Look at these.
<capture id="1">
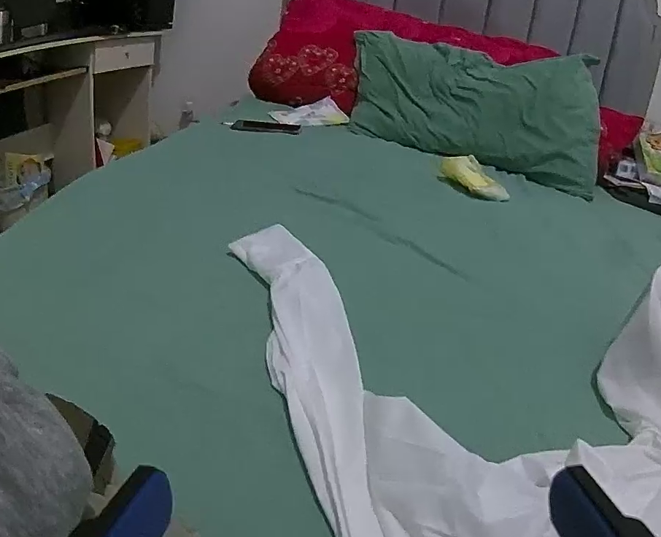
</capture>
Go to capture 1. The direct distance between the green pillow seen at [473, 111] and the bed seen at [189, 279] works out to 81.8 centimetres.
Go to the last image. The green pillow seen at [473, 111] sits 97.2 centimetres from the camera.
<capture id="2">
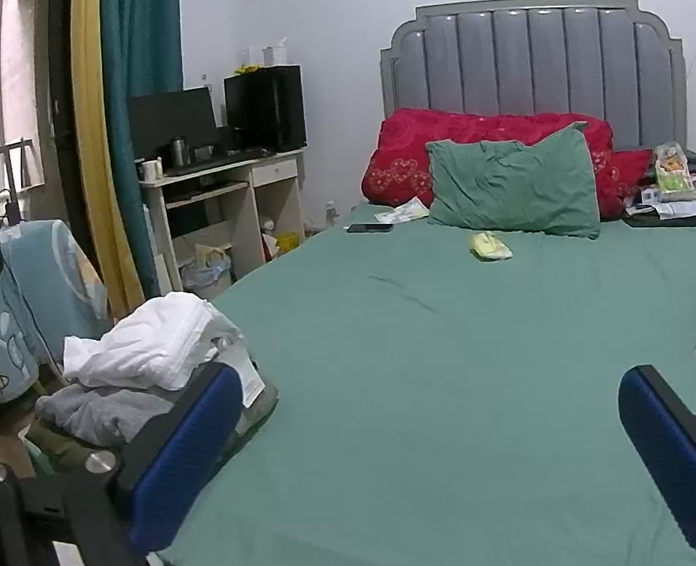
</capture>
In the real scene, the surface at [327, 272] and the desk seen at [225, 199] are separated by 142.5 centimetres, point to point.
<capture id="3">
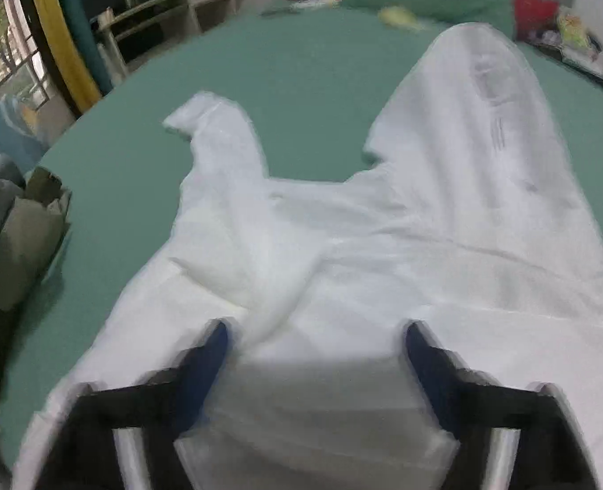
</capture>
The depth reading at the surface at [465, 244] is 17.1 centimetres.
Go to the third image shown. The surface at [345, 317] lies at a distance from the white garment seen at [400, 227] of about 7.6 centimetres.
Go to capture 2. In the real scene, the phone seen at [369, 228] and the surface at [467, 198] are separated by 39.4 centimetres, point to point.
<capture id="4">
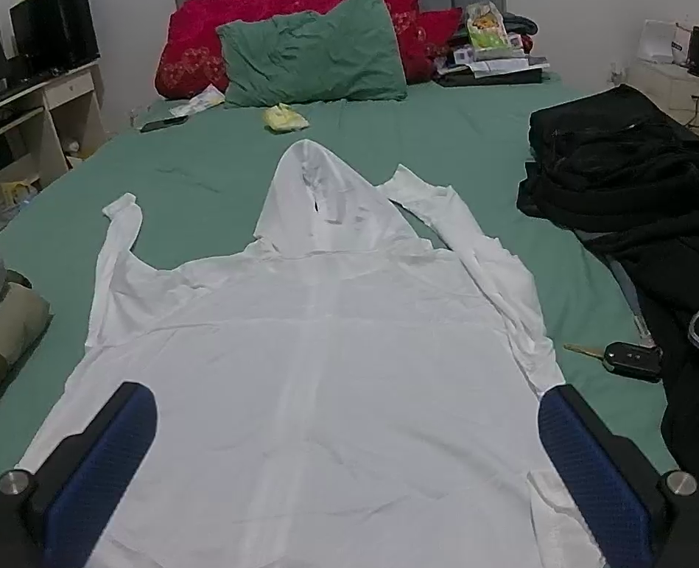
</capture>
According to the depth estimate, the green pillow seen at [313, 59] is 134.0 centimetres from the camera.
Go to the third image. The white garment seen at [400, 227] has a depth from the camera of 18.8 centimetres.
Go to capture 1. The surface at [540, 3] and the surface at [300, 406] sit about 174.9 centimetres from each other.
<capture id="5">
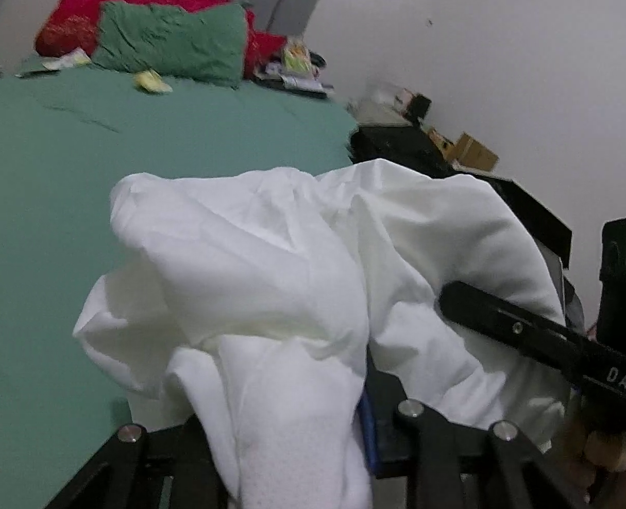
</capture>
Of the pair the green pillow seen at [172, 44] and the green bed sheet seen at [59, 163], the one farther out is the green pillow.
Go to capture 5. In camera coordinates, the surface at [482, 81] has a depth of 176.5 centimetres.
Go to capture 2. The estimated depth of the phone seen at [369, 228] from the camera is 154.6 centimetres.
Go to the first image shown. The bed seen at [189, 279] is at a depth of 42.0 centimetres.
